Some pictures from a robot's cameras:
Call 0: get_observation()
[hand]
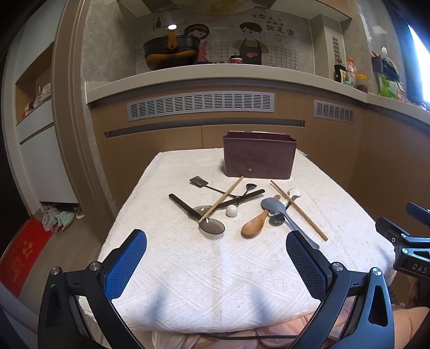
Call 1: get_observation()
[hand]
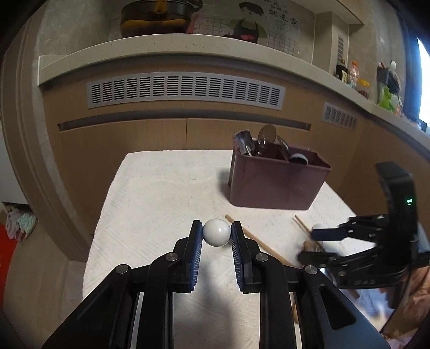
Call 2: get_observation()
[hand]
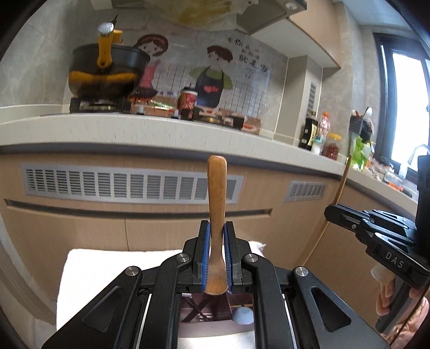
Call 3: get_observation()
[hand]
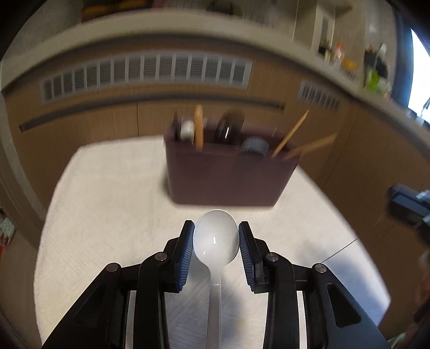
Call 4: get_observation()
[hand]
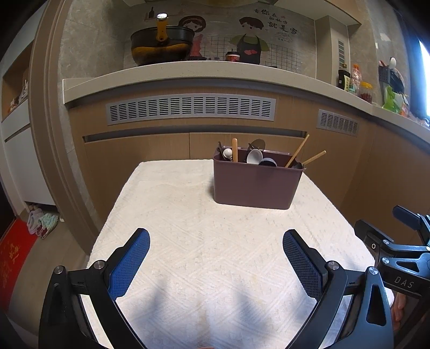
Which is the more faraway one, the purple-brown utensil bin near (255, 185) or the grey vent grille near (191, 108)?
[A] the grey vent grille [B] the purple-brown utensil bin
A
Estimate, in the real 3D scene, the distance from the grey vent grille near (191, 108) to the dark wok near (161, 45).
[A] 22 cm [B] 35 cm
B
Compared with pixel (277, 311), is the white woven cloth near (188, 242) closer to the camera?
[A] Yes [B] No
B
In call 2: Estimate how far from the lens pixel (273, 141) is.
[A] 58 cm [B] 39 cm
B
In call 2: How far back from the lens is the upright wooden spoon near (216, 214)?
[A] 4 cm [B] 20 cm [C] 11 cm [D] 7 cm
C
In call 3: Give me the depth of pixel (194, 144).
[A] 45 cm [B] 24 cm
B
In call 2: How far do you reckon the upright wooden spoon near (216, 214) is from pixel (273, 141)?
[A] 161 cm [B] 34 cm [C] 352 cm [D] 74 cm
B
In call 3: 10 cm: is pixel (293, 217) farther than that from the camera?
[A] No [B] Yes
B
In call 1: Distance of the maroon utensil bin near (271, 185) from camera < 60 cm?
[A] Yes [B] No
A
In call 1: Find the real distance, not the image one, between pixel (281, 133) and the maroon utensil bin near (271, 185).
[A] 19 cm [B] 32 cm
B
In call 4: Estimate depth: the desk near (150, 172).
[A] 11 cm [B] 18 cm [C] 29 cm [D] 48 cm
D
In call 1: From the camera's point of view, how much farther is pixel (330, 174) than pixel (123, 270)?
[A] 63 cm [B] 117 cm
A
